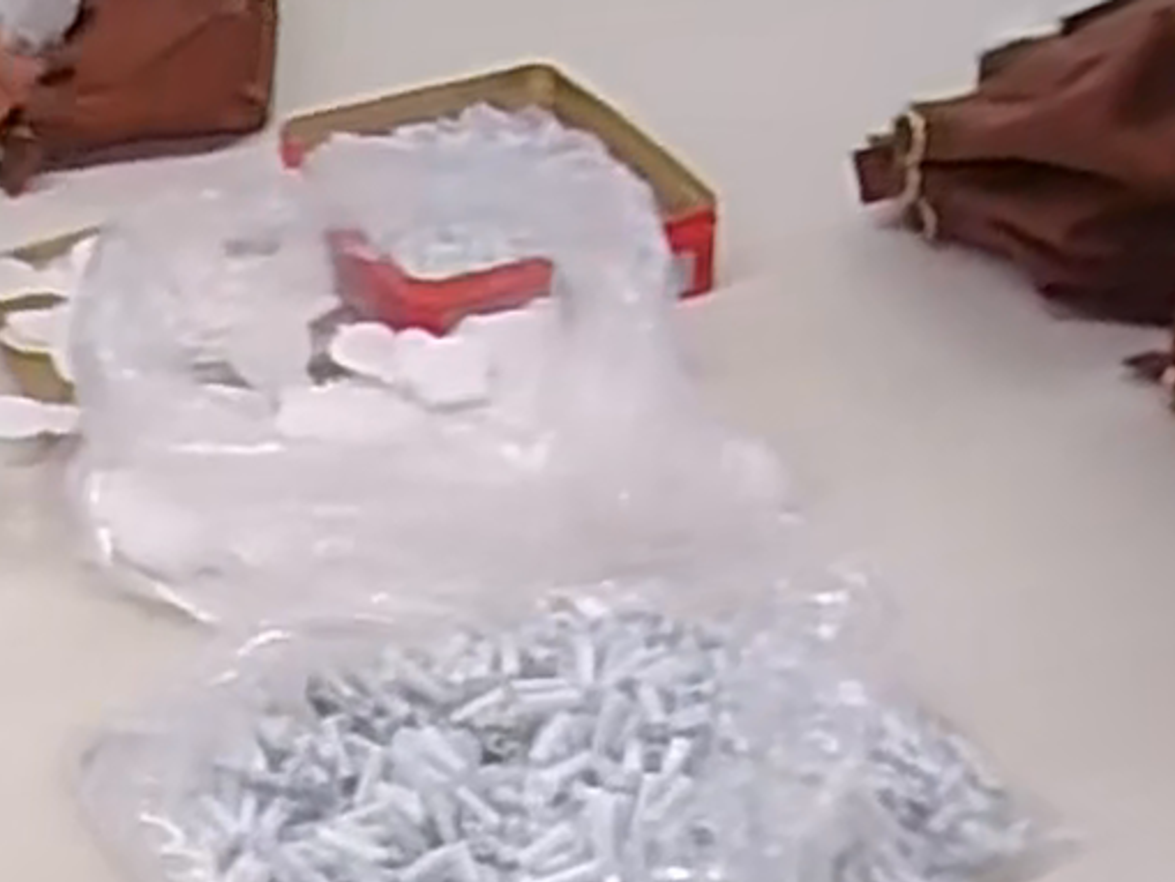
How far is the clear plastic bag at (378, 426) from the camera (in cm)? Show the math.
Opposite edges: (74, 467), (782, 467)
True size ≈ 36.4 cm
Size in the image = 782 − 74 = 708 px
Focal length ≈ 1820 px
Depth = focal length × true size / size in the image = 1820 × 36.4 / 708 = 93.6 cm
